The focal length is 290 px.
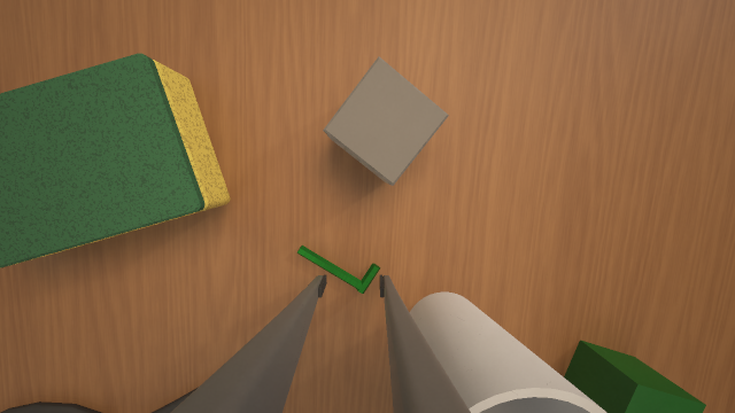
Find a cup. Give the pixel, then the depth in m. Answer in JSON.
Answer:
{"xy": [493, 361], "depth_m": 0.101}

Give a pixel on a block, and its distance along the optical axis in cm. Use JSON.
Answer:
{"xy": [626, 383], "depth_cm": 15.2}

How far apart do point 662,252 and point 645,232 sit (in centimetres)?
1.7

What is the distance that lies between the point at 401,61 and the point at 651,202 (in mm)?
171

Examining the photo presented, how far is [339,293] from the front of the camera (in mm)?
177

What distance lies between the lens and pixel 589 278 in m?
0.180

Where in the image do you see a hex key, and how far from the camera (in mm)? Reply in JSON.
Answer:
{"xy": [339, 271], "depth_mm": 171}

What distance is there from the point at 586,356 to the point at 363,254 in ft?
0.488

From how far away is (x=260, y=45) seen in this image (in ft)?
0.522

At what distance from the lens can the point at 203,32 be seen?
0.517ft

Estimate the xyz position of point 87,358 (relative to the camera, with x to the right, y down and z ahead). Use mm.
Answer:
(-170, 92, 178)

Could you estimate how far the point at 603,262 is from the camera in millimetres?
179

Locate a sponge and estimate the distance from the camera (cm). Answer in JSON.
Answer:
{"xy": [101, 157], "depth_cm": 13.1}

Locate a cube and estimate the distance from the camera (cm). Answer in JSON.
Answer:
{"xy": [385, 122], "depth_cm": 12.7}

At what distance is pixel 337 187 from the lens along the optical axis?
170 mm

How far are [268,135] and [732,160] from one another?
273 millimetres

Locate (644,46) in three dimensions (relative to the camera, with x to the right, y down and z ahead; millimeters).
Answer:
(156, -90, 165)

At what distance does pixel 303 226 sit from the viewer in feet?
0.563

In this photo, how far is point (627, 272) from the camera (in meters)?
0.181
